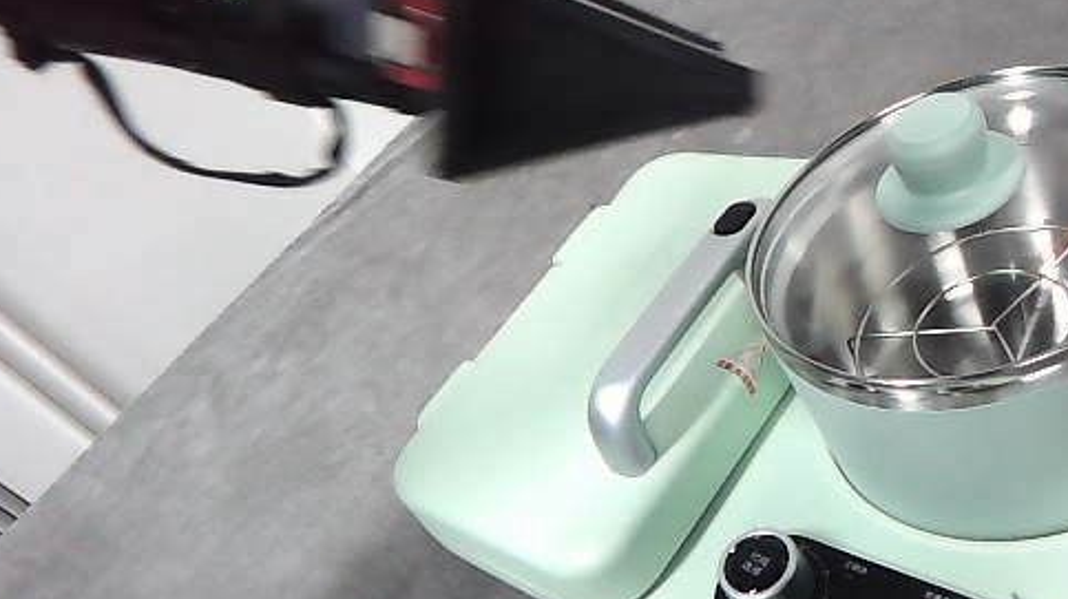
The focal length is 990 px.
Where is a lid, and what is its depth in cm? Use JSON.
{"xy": [993, 233], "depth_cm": 34.1}
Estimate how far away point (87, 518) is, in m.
0.779
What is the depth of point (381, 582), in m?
0.583
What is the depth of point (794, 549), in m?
0.375
